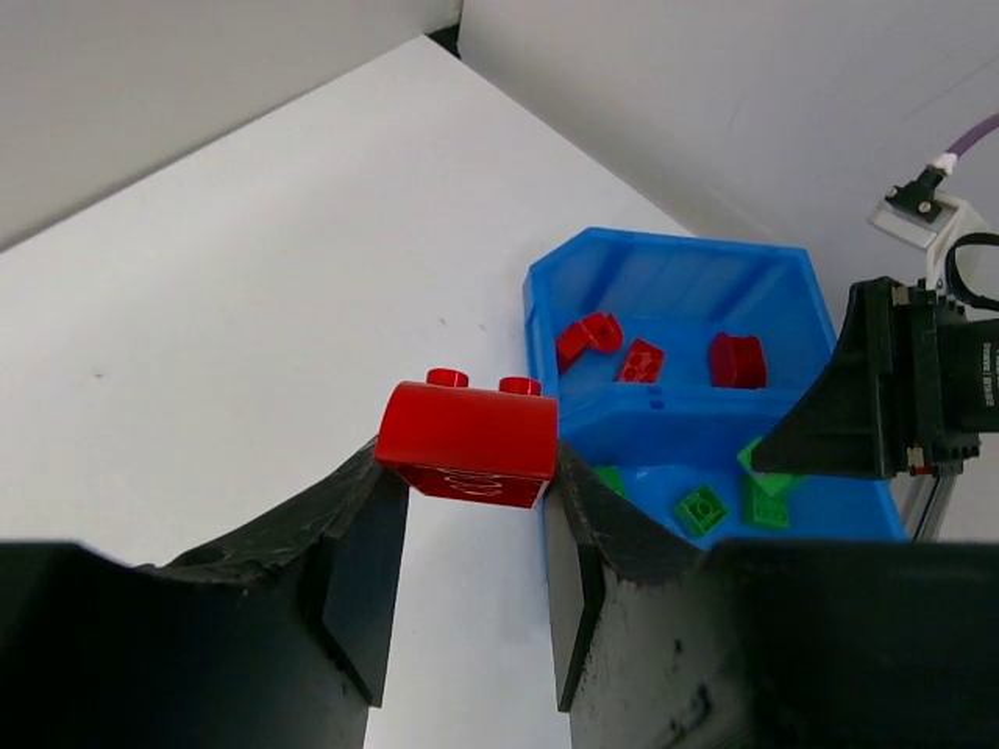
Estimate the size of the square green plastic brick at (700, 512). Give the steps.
Physical span ≈ 3.8 cm
Endpoints: (684, 525), (718, 498)
Span in pixels = √((718 − 684)² + (525 − 498)²) = 43 px
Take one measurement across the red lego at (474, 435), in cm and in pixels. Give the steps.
Physical span ≈ 3.4 cm
Endpoints: (383, 423), (556, 447)
Span in pixels = √((556 − 383)² + (447 − 423)²) = 175 px
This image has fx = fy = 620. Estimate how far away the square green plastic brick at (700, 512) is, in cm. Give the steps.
Depth = focal length × physical span / span in pixels = 620 × 3.8 / 43 = 54.8 cm
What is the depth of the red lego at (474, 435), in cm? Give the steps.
Depth = focal length × physical span / span in pixels = 620 × 3.4 / 175 = 12.0 cm
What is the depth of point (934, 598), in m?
0.03
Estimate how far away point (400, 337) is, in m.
0.54
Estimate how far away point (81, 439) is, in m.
0.45
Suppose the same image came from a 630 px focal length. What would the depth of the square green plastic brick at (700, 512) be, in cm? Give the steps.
Depth = focal length × physical span / span in pixels = 630 × 3.8 / 43 = 55.7 cm
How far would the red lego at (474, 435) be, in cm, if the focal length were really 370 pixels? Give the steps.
Depth = focal length × physical span / span in pixels = 370 × 3.4 / 175 = 7.2 cm
